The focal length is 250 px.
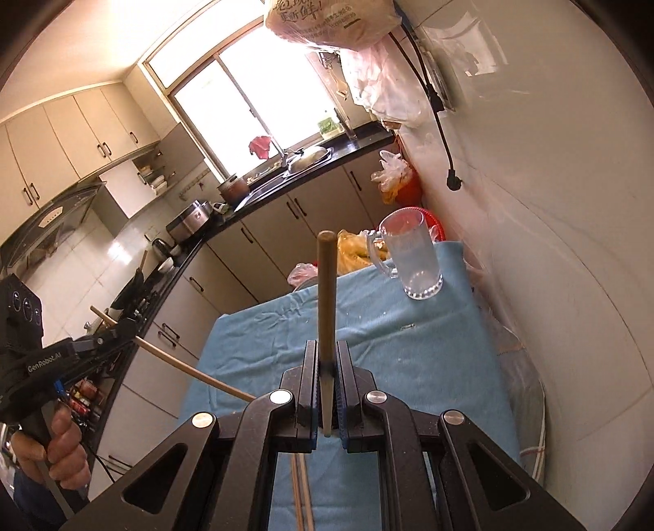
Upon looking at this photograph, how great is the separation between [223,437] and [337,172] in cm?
142.4

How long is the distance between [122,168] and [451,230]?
213.1 cm

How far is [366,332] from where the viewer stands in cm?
45.4

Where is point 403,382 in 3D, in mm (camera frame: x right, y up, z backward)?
(125, -154, -352)

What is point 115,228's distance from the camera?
53.36 inches

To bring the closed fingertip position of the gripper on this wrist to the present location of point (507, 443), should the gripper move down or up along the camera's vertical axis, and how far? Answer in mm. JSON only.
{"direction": "down", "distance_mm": 166}

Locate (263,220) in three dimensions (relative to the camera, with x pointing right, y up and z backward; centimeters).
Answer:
(-37.9, 39.7, -154.3)

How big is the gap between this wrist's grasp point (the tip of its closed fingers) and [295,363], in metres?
0.382

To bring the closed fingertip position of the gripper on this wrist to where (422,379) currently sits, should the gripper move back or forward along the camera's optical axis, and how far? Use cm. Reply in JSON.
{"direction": "forward", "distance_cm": 21.0}

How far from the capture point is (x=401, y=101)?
42.2 cm

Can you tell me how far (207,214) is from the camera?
1.714 meters

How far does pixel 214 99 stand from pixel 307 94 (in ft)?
2.560

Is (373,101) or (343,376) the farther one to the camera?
(373,101)

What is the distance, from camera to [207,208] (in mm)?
1765

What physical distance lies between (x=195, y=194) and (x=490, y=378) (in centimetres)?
237.5

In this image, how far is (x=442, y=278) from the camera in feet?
1.483

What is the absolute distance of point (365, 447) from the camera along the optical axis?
0.217 feet

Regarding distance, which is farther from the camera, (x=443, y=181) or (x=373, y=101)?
(x=443, y=181)

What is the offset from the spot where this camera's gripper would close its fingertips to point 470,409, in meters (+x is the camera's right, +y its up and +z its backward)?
(0.200, -0.136, -0.136)

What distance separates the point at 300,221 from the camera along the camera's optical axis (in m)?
1.535

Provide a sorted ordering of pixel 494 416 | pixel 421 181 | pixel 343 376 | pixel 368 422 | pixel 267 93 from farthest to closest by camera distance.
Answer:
1. pixel 267 93
2. pixel 421 181
3. pixel 494 416
4. pixel 343 376
5. pixel 368 422

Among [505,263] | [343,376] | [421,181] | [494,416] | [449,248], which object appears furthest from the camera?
[421,181]

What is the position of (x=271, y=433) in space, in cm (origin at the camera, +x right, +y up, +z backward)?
(-1.5, -4.6, -6.5)

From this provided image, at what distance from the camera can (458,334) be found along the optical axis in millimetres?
357

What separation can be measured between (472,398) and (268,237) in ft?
5.025

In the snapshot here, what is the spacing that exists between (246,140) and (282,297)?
5.558 feet

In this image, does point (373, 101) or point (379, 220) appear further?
point (379, 220)
